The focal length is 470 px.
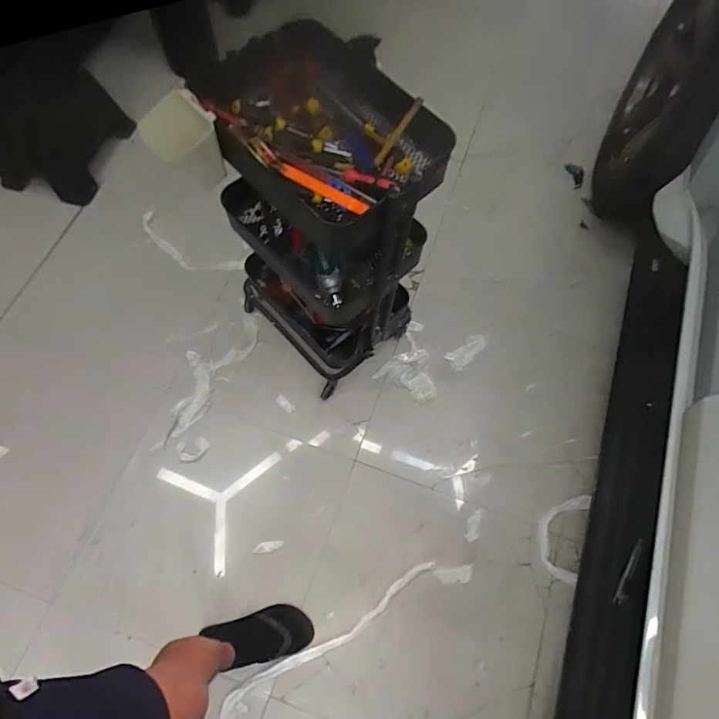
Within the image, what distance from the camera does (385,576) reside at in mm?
1232

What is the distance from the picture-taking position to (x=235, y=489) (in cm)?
133.9

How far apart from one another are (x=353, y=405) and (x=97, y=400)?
80.8 centimetres

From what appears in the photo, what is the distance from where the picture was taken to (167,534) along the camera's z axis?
129.6 cm

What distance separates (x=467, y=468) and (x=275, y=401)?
0.610 m

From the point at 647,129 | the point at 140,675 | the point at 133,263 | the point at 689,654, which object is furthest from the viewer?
the point at 133,263

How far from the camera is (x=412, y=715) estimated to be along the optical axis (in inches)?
44.45

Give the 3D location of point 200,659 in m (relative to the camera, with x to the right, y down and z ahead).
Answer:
(-0.270, 0.509, 0.793)

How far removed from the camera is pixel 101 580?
4.098 ft

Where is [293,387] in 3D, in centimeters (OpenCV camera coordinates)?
(-20.2, 8.6, 143.4)

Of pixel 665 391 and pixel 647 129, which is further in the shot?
pixel 647 129

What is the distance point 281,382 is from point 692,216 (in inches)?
45.89

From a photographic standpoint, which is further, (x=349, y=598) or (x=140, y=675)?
(x=349, y=598)

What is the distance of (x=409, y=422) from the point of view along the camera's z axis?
1.430 meters

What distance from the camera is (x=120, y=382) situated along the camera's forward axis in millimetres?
1495

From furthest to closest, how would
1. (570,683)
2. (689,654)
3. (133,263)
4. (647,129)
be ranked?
(133,263), (647,129), (570,683), (689,654)

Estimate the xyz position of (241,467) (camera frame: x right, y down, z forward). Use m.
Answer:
(-0.342, 0.311, 1.353)

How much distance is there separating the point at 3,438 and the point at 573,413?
170.3cm

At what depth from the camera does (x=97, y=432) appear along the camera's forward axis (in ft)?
4.674

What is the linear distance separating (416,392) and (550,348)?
1.569 ft

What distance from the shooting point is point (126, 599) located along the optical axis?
48.26 inches

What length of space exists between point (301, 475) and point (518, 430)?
66.0cm

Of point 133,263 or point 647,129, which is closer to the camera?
point 647,129
